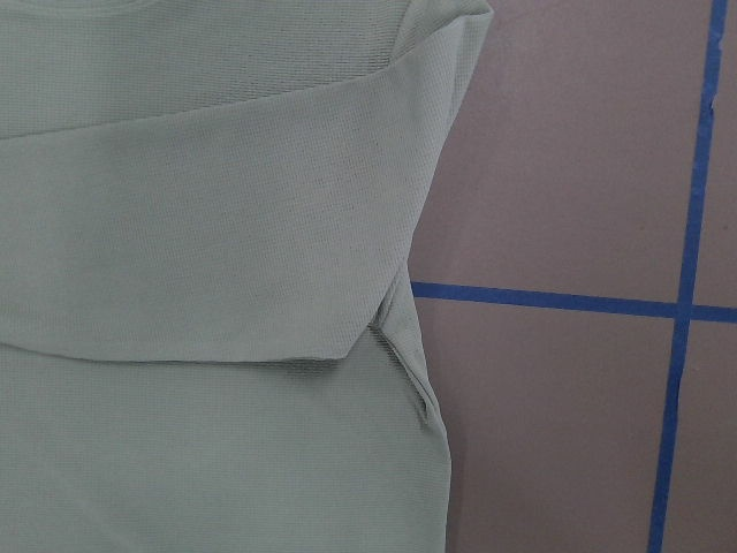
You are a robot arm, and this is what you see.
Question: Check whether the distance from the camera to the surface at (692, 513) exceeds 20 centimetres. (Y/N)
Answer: Y.

